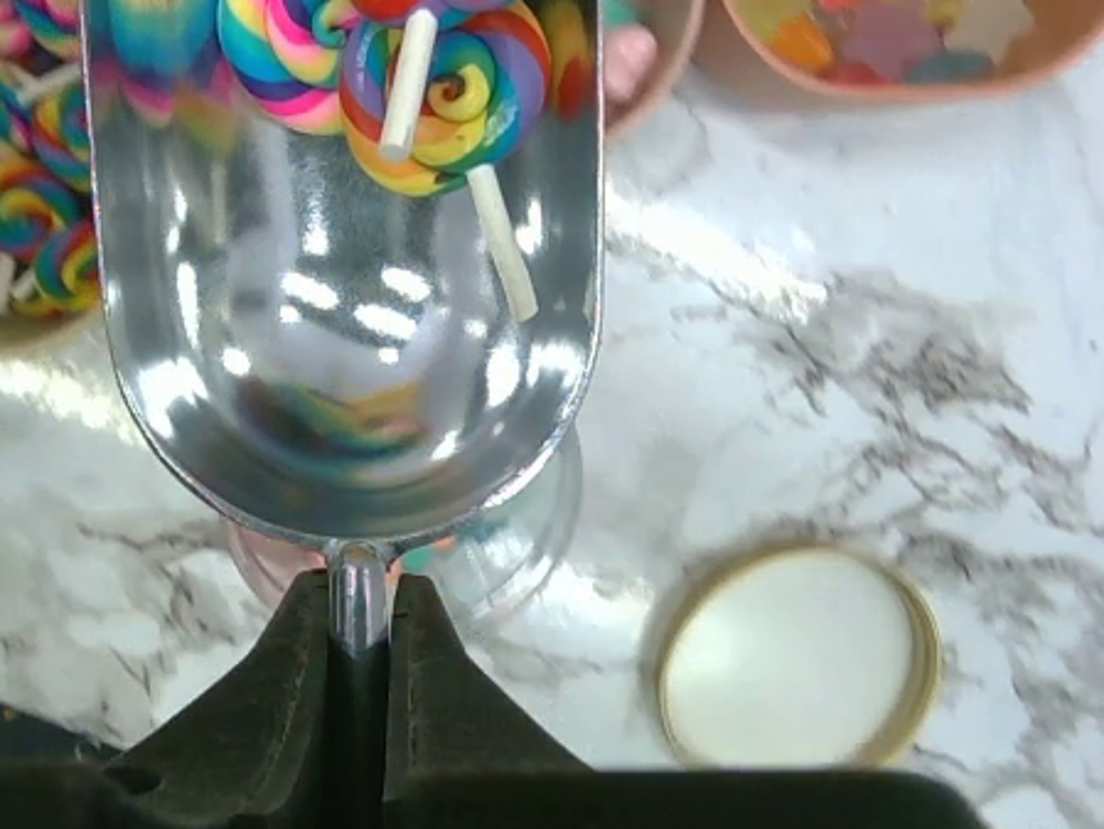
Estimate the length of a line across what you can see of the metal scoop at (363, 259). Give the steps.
Actual span ~ 5.8 cm
Opposite edges: (104, 273), (597, 247)
Apparent span = sqrt((597 - 104)**2 + (273 - 247)**2) = 494 px
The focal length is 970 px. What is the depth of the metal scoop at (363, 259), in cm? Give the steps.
Depth = focal length * actual span / apparent span = 970 * 5.8 / 494 = 11.4 cm
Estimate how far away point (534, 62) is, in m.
0.112
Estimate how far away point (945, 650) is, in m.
0.301
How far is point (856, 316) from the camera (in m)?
0.273
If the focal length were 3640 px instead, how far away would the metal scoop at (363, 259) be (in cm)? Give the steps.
Depth = focal length * actual span / apparent span = 3640 * 5.8 / 494 = 42.7 cm
